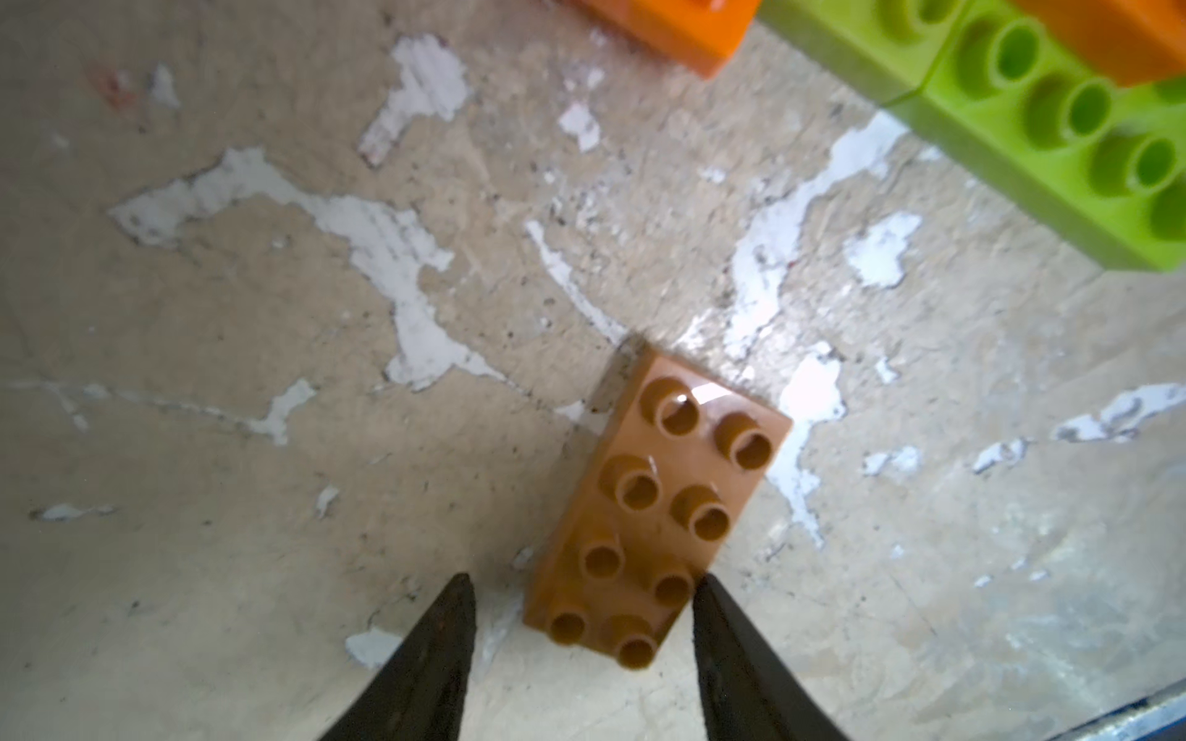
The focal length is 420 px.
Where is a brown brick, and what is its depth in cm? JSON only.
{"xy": [654, 506], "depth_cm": 8.3}
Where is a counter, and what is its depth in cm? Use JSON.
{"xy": [192, 576], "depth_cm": 9.4}
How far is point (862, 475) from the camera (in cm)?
9.8
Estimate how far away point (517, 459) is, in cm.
9.2
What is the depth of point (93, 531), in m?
0.090
